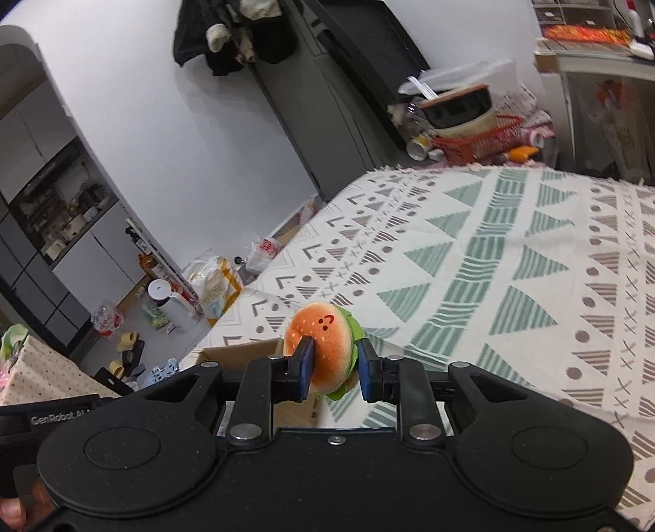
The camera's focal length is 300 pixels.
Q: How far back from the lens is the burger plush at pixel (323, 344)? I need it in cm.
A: 13.7 centimetres
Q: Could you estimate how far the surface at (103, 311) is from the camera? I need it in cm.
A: 183.5 centimetres
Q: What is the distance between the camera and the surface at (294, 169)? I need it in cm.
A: 163.9 centimetres
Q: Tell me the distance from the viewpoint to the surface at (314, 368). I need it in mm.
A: 135 millimetres
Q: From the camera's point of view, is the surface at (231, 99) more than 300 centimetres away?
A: nope
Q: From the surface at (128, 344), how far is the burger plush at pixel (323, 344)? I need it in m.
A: 1.940 metres
